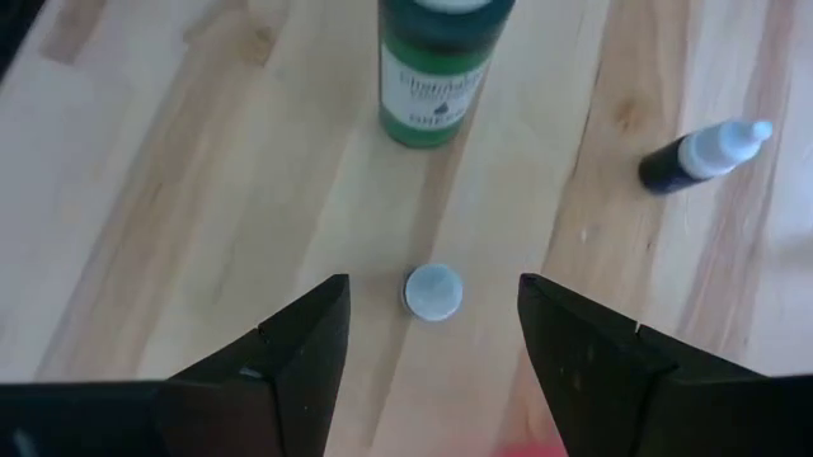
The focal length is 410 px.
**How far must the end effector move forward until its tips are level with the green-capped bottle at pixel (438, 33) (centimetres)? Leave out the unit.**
1.3

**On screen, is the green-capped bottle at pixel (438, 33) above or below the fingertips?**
Above.

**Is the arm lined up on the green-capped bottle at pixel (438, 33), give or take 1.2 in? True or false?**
False.

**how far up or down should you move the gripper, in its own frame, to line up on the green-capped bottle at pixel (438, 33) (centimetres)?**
up: 6.5

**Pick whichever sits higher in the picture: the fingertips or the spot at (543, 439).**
The fingertips.

